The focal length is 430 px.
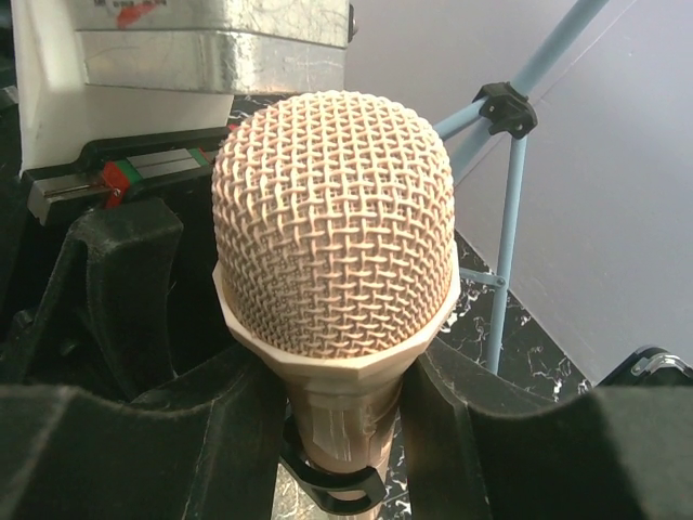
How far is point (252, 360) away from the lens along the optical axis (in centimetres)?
9.5

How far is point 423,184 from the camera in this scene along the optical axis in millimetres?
73

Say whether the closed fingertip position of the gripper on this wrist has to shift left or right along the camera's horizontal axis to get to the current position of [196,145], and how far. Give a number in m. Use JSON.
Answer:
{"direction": "left", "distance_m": 0.042}

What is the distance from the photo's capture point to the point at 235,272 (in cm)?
7.8

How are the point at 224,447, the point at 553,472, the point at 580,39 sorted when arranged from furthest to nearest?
the point at 580,39 > the point at 224,447 > the point at 553,472

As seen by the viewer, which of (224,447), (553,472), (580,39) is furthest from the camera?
(580,39)

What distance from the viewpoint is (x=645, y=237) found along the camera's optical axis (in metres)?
0.566

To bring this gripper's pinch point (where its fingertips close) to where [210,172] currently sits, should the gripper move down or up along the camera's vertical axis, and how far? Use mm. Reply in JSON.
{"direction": "up", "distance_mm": 45}

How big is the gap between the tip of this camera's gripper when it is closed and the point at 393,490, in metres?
0.292

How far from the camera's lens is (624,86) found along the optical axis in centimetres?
54.6

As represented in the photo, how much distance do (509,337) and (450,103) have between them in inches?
15.28

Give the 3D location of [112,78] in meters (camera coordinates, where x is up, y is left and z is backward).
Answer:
(0.034, 0.043, -0.077)

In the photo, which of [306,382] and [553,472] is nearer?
[553,472]

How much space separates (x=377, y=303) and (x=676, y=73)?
2.080 ft

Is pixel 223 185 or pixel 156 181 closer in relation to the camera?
pixel 223 185

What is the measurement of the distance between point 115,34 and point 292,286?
0.055 m

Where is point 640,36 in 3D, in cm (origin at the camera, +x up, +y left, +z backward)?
(28.5, -36.7, -52.5)

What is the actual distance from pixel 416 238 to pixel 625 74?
2.073 ft

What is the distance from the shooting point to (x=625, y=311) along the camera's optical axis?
1.976 feet

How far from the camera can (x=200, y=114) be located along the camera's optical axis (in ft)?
0.391

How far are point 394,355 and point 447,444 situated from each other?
2.1 cm

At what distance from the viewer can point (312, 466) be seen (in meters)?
0.140

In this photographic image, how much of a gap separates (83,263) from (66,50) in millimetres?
45

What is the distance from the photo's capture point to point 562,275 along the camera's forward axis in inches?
25.49

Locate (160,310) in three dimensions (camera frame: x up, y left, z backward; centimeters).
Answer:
(-1.2, 4.9, -11.1)

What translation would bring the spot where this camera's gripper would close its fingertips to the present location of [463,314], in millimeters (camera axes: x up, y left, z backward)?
(-51, -165, -444)
